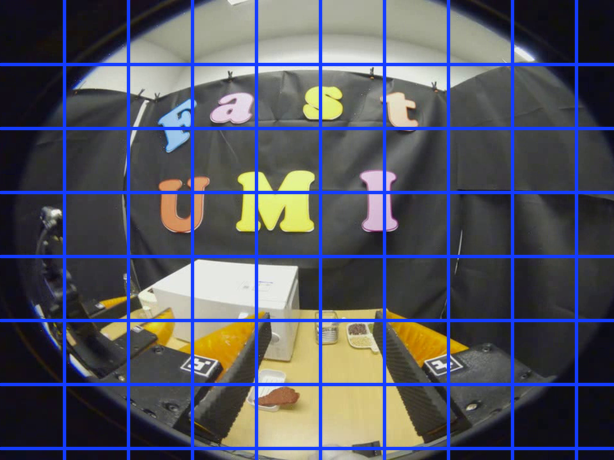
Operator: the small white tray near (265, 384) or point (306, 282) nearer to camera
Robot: the small white tray near (265, 384)
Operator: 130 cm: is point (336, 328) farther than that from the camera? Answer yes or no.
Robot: no
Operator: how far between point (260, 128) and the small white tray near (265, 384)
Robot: 114.1 cm
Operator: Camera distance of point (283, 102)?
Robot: 84.3 cm
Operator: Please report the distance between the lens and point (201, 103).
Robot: 82.4 cm
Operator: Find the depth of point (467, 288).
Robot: 70.3 cm
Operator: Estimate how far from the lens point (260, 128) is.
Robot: 87.0 cm
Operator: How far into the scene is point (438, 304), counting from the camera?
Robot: 87.3 cm
